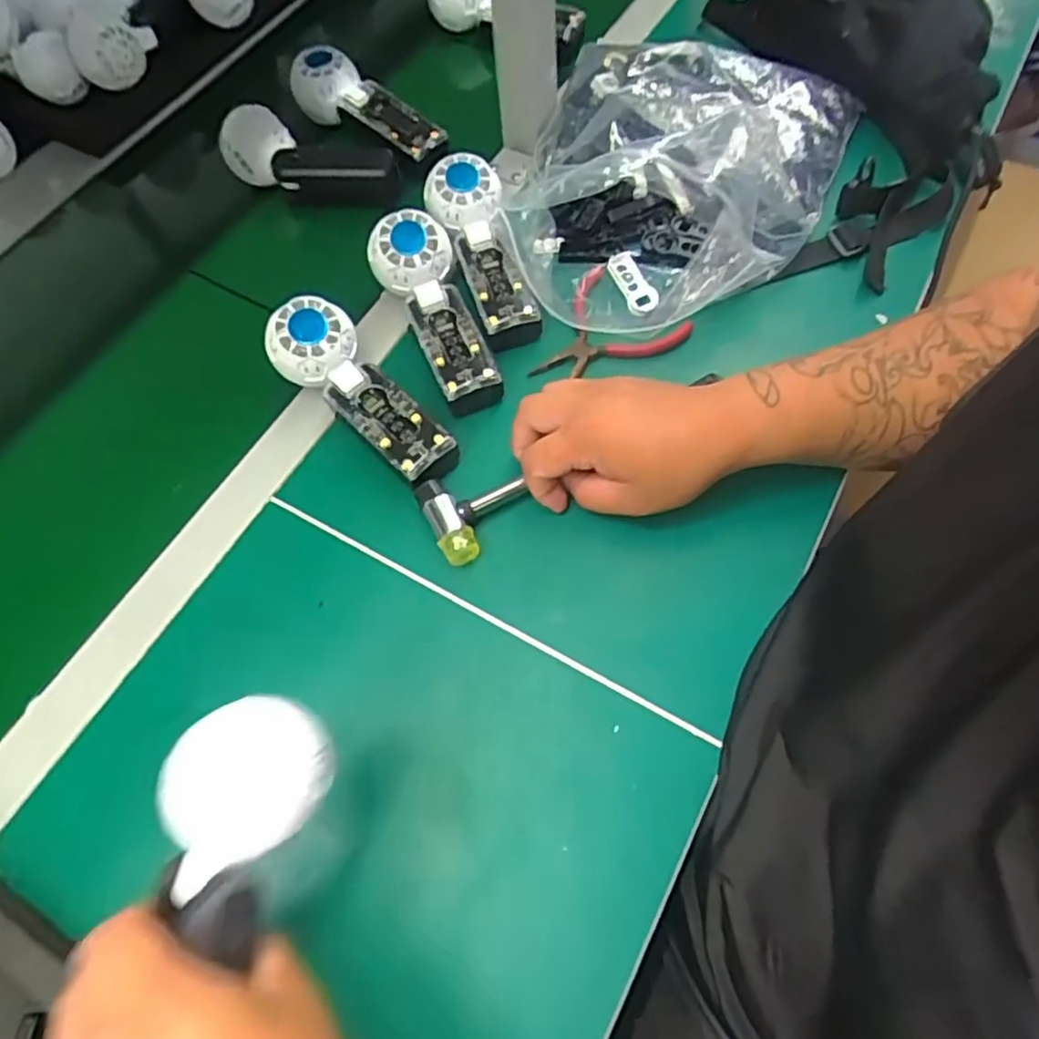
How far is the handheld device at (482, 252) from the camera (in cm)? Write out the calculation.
Edges: (450, 154), (509, 348)
Physical span ≈ 16.1 cm
Apparent span = √((509 − 450)² + (348 − 154)²) = 203 px
Focal length ≈ 670 px
Depth = focal length × physical span ÷ apparent span = 670 × 16.1 ÷ 203 = 53.1 cm
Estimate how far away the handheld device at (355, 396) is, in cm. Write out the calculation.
Edges: (277, 308), (443, 475)
Physical span ≈ 16.7 cm
Apparent span = √((443 − 277)² + (475 − 308)²) = 235 px
Depth = focal length × physical span ÷ apparent span = 670 × 16.7 ÷ 235 = 47.6 cm
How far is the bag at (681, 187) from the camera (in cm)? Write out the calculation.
Edges: (505, 203), (825, 201)
Physical span ≈ 25.3 cm
Apparent span = √((825 − 505)² + (203 − 201)²) = 320 px
Depth = focal length × physical span ÷ apparent span = 670 × 25.3 ÷ 320 = 53.0 cm
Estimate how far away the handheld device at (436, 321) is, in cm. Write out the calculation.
Edges: (391, 212), (482, 409)
Physical span ≈ 16.4 cm
Apparent span = √((482 − 391)² + (409 − 212)²) = 217 px
Depth = focal length × physical span ÷ apparent span = 670 × 16.4 ÷ 217 = 50.6 cm
